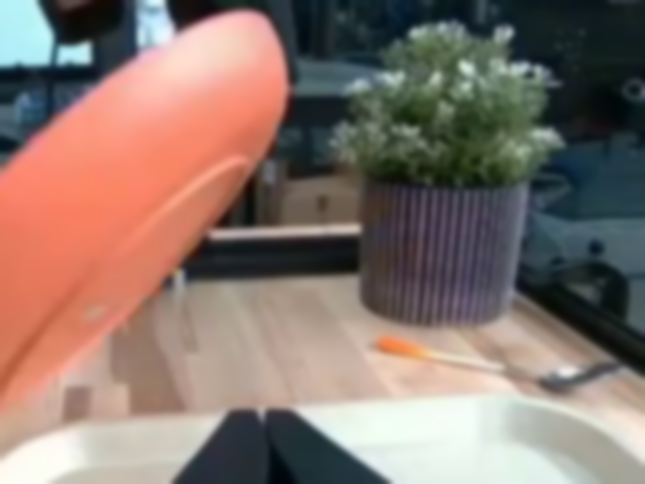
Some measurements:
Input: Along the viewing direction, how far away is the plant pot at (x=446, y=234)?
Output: 68.4 centimeters
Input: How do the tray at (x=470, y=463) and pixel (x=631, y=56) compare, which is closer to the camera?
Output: the tray at (x=470, y=463)
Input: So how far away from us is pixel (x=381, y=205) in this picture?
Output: 70.1 centimeters
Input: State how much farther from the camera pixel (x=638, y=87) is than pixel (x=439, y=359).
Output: 232.1 centimeters
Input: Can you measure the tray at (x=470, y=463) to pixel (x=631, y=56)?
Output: 276.2 centimeters
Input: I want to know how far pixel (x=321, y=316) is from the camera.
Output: 72.2 centimeters
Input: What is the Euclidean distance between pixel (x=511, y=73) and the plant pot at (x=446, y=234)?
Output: 13.7 centimeters
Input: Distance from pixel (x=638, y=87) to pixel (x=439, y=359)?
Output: 259.2 centimeters
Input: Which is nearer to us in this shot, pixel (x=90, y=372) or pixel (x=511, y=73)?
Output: pixel (x=90, y=372)
